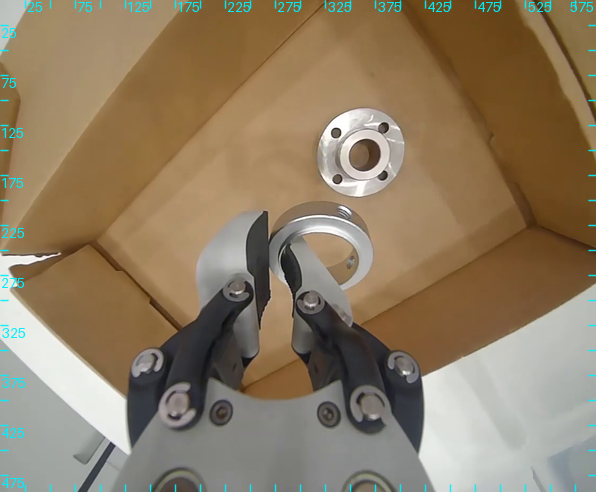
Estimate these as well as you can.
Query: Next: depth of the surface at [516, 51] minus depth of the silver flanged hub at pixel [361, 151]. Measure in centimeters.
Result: about -6.5 cm
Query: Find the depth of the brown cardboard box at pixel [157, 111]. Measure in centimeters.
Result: about 13.7 cm
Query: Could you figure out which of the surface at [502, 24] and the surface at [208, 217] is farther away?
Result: the surface at [208, 217]
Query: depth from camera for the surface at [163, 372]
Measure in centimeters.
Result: about 6.7 cm
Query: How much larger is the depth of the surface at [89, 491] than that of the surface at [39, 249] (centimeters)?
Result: about 28.1 cm
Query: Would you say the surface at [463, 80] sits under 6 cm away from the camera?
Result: no
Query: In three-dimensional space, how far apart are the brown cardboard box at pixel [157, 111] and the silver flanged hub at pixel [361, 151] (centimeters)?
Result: about 13.0 cm
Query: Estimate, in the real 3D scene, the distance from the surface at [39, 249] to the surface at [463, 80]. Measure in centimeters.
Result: about 31.5 cm
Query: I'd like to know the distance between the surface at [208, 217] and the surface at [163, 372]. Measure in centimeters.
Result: about 14.5 cm
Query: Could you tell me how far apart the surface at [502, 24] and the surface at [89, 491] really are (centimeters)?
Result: about 86.9 cm
